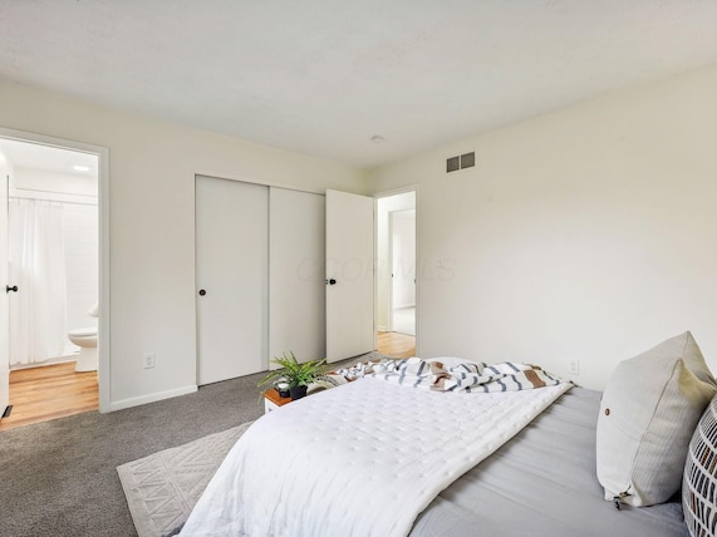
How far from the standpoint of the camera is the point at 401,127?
3.20m

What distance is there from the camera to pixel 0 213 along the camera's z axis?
9.20ft

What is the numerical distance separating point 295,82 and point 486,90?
1392 mm

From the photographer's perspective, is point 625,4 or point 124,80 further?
point 124,80

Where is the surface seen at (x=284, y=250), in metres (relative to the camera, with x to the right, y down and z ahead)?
(-0.83, -0.21, 3.96)

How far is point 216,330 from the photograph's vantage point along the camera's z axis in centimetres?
352

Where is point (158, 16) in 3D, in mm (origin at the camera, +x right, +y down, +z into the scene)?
(-1019, -1294, 1814)

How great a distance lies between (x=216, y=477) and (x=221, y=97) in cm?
254

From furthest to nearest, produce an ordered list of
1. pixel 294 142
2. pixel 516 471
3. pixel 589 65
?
1. pixel 294 142
2. pixel 589 65
3. pixel 516 471

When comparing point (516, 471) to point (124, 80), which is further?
point (124, 80)

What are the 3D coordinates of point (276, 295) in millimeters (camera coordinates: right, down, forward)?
(-904, 302, 3892)

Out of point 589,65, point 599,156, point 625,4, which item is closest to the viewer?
point 625,4

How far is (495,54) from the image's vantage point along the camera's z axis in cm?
205

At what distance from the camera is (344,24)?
1.83 meters

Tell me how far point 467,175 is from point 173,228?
286 cm

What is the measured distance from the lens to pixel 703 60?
2071 mm

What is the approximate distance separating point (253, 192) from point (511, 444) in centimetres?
339

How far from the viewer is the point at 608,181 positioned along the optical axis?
2541mm

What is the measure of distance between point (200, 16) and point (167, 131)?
5.28 ft

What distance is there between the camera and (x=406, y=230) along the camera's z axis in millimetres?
7796

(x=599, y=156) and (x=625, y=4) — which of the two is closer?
(x=625, y=4)

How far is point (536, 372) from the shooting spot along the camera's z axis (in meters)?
1.75

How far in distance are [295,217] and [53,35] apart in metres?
2.37
